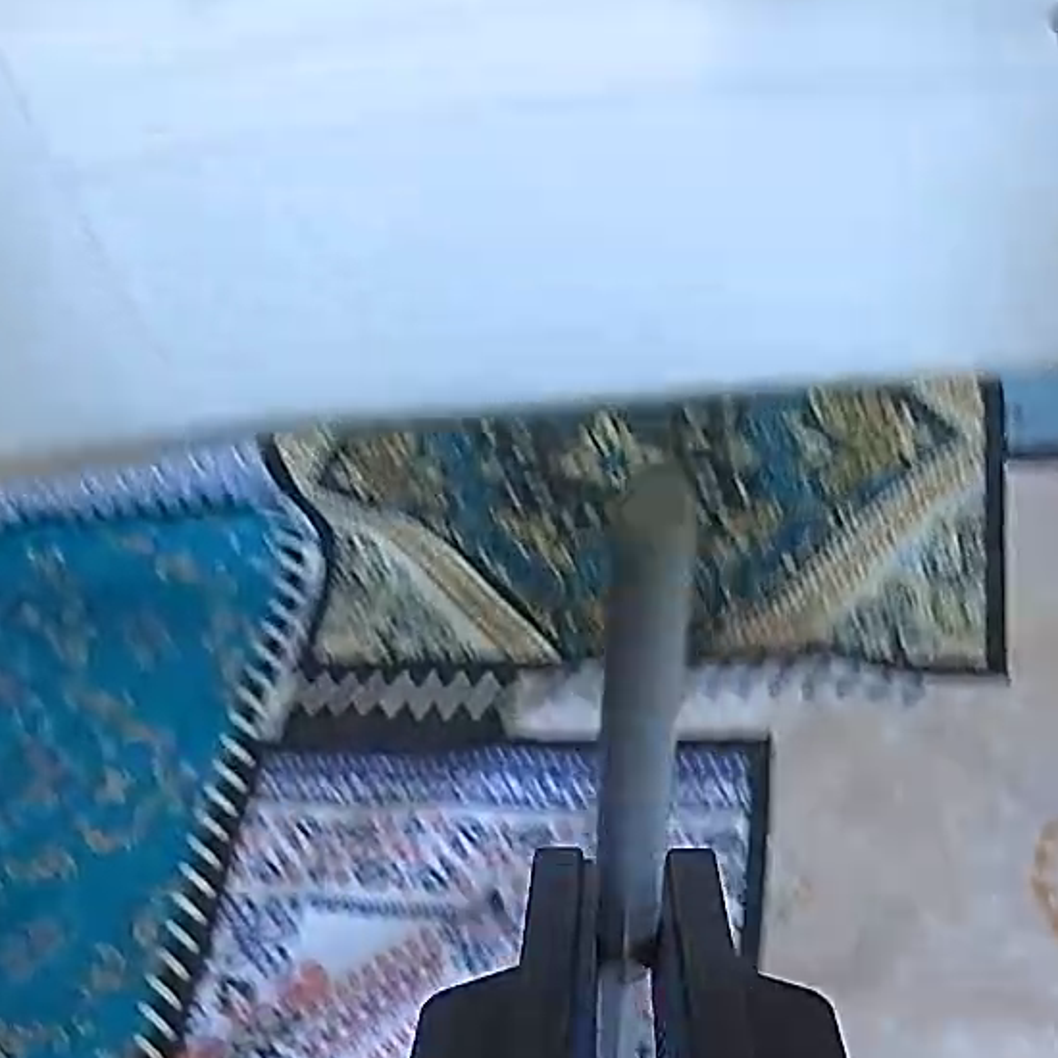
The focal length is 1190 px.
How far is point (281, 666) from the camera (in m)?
0.417
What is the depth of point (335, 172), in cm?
32.6
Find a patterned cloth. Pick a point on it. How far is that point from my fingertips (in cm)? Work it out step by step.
Where the fingertips would meet: pixel (611, 923), depth ≈ 12.9 cm
Patterned cloth: pixel (843, 501), depth ≈ 37.7 cm
Forward = object depth − fingertip depth = 37.7 − 12.9 = 24.8 cm
Right of the fingertips ≈ 7.7 cm
Down from the fingertips ≈ -6.7 cm
Total distance = √(forward² + right² + down²) = √(24.8² + 7.7² + (-6.7)²) = 26.8 cm
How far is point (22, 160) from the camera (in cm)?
33.3
